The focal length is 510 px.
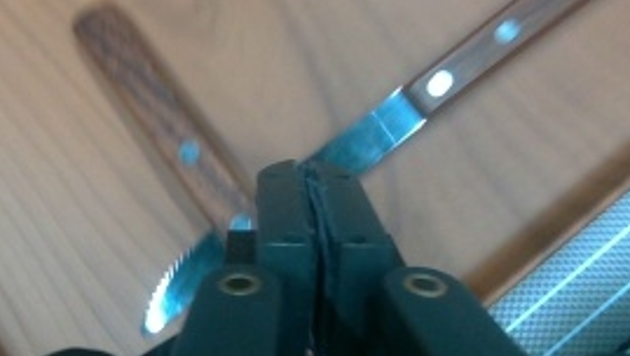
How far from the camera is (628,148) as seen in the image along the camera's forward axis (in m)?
0.168

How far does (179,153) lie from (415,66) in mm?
81

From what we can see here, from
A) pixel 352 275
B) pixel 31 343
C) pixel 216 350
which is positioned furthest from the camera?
pixel 31 343

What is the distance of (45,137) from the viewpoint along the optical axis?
0.157 meters

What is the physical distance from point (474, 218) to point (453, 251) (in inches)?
0.48

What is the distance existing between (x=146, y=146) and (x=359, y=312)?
103 mm

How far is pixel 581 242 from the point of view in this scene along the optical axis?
0.167 m

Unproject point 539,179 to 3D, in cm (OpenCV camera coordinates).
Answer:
(6.9, 0.1, 16.6)

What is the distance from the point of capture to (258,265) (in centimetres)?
8.0

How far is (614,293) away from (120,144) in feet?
0.528

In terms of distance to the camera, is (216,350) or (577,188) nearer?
(216,350)

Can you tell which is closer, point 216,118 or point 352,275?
point 352,275

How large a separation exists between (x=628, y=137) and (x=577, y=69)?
0.086ft

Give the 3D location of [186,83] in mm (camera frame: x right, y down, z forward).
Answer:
(-42, -31, 163)

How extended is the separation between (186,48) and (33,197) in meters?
0.069

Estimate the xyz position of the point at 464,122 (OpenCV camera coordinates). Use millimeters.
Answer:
(47, -17, 168)

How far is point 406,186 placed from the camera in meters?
0.162

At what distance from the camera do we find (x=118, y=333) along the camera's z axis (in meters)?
0.148

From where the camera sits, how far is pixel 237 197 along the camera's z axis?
158 millimetres

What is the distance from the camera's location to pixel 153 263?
0.152 metres

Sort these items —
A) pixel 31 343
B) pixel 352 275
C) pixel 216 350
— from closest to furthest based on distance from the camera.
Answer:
pixel 216 350 < pixel 352 275 < pixel 31 343

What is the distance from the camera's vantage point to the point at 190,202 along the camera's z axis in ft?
0.514
